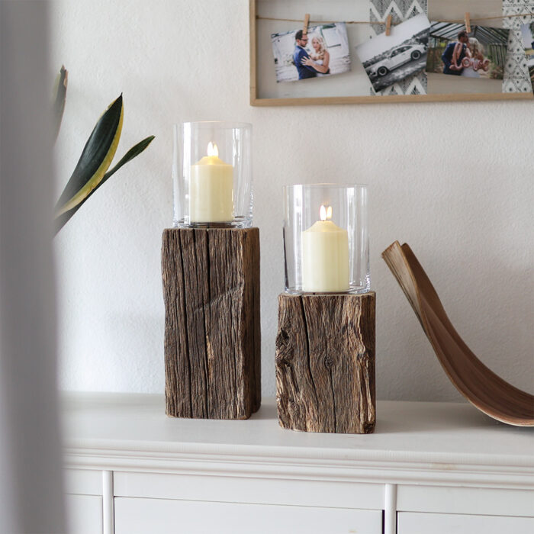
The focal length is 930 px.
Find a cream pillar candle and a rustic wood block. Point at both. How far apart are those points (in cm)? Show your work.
Cream pillar candle: pixel (325, 256), depth: about 127.9 cm
Rustic wood block: pixel (212, 321), depth: about 133.6 cm
Gap across the image: about 18.3 cm
Depth gap = 133.6 - 127.9 = 5.7 cm
Total distance = sqrt(gap across the image^2 + depth gap^2) = sqrt(18.3^2 + 5.7^2) = 19.2 cm
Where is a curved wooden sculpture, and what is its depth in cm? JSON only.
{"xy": [455, 346], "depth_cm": 139.8}
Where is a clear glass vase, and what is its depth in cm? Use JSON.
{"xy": [326, 239], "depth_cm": 127.5}
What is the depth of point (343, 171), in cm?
152.8
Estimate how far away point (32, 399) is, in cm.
59.7
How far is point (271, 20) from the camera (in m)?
1.516
